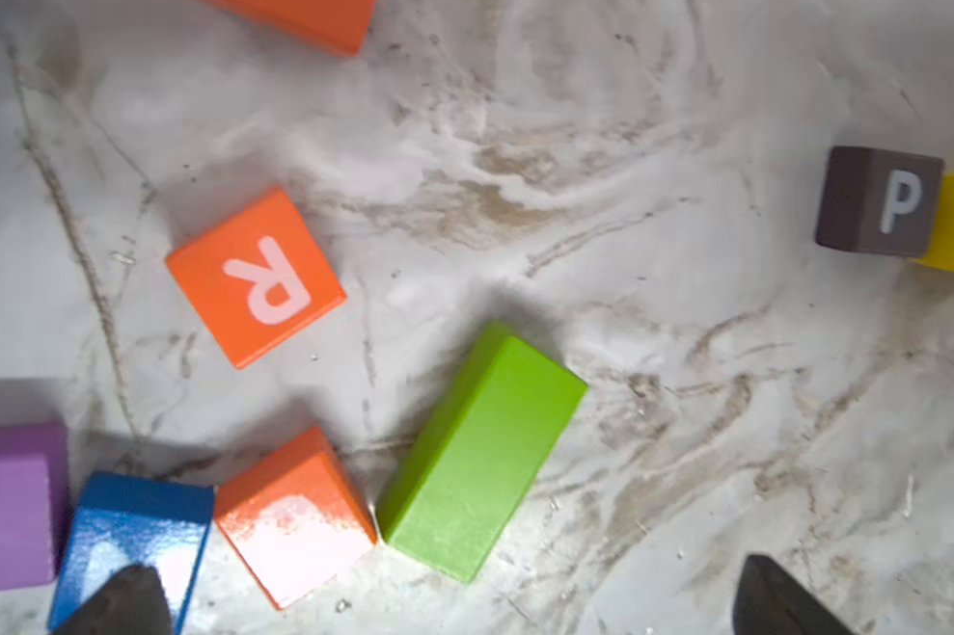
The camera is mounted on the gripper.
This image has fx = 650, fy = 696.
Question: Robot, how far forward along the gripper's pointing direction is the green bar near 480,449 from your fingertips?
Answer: About 6.3 centimetres along the axis.

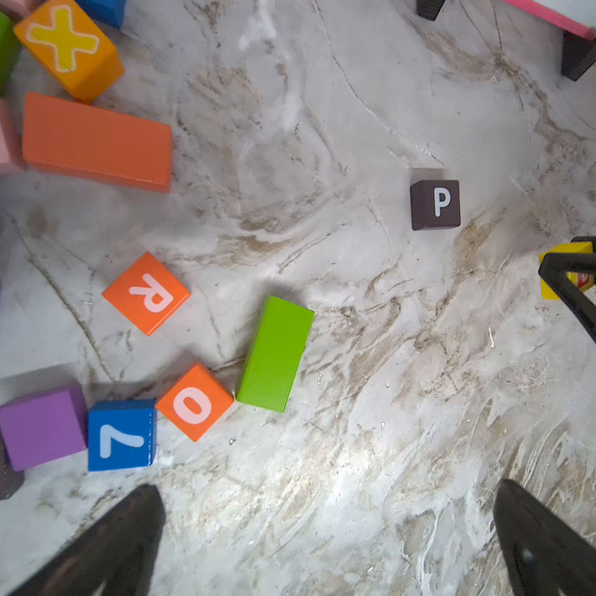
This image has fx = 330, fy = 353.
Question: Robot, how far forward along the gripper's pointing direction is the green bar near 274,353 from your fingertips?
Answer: About 9.9 centimetres along the axis.

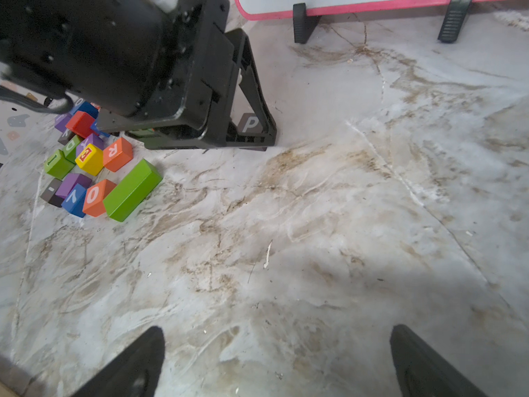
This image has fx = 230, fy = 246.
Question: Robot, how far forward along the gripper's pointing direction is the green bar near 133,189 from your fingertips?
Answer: About 15.2 centimetres along the axis.

